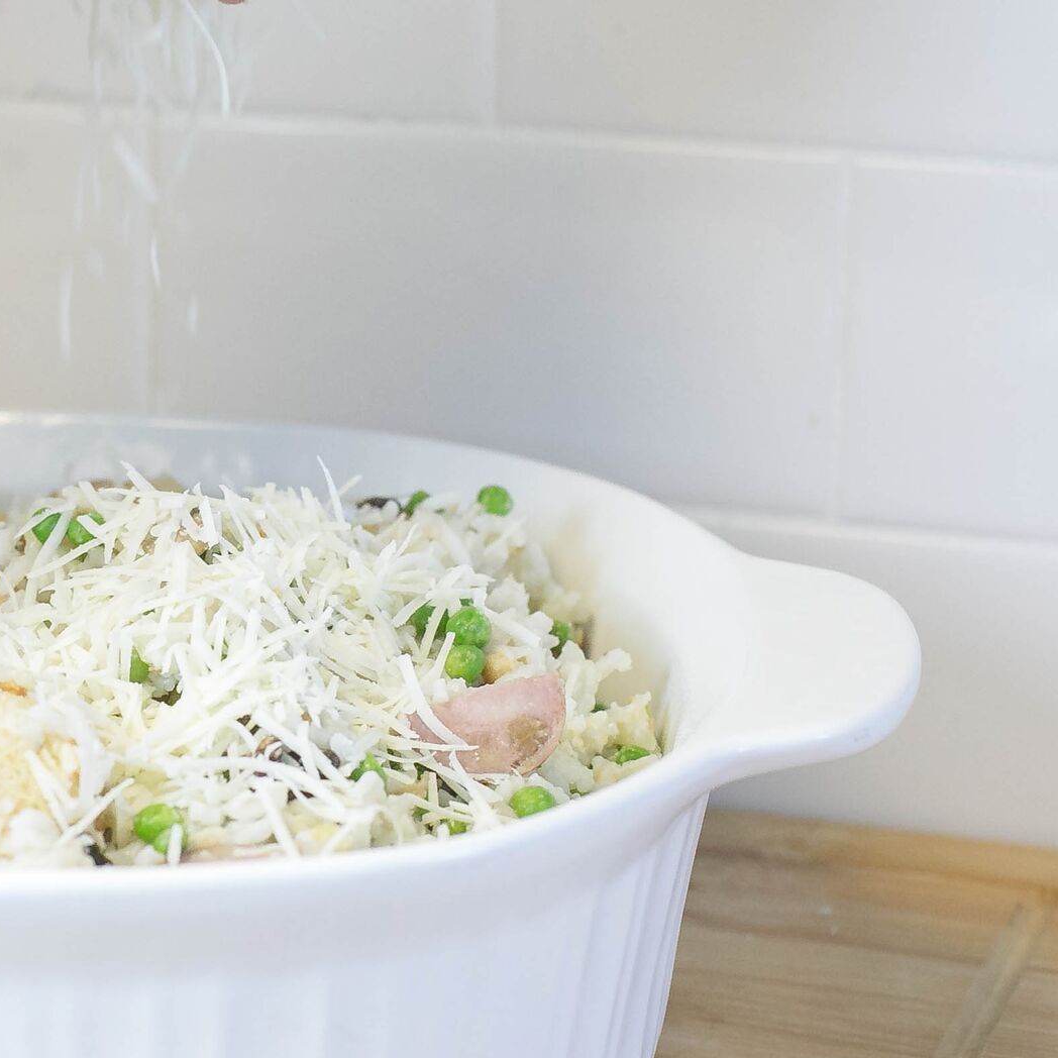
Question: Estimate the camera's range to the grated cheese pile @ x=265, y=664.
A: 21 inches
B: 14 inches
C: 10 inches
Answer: A

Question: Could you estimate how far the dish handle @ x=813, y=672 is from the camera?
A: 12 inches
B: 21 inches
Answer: B

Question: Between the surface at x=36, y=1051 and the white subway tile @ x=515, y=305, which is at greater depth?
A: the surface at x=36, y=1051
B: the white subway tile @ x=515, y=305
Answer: B

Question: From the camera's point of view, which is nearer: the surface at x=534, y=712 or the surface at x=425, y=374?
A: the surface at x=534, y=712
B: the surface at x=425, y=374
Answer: A

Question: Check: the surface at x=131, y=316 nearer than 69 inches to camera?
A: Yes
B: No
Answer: A

